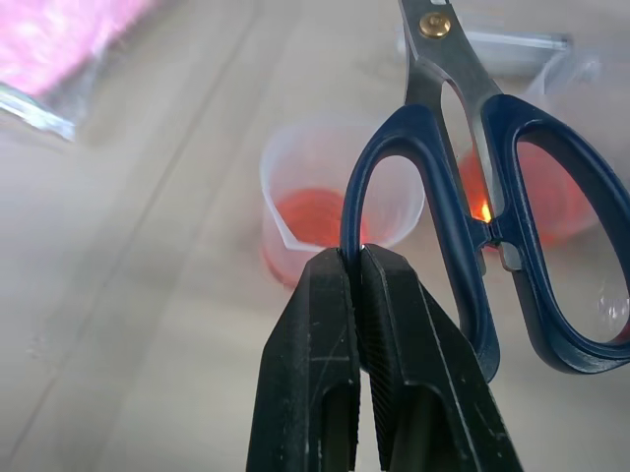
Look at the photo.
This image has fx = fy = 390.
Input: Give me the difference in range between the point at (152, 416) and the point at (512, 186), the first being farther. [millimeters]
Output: 99
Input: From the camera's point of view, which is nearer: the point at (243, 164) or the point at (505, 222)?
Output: point at (505, 222)
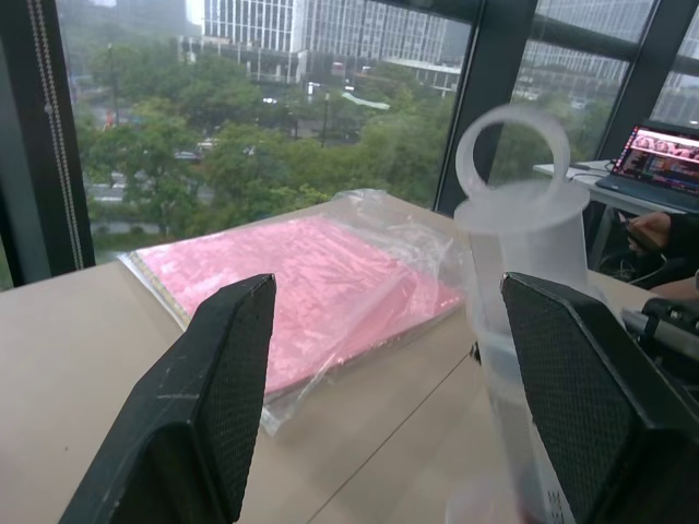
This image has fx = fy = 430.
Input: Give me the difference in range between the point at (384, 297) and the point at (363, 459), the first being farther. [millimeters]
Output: 153
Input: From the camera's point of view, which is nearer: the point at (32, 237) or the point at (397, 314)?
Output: point at (397, 314)
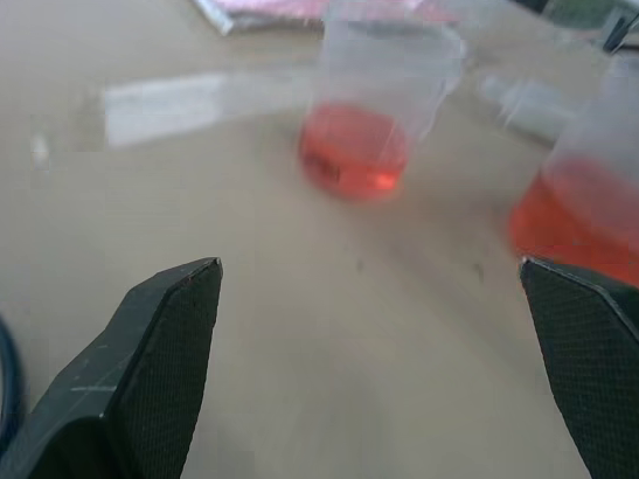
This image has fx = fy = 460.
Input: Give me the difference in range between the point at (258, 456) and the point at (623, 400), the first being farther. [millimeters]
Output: 63
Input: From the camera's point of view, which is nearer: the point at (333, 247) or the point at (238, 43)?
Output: point at (333, 247)
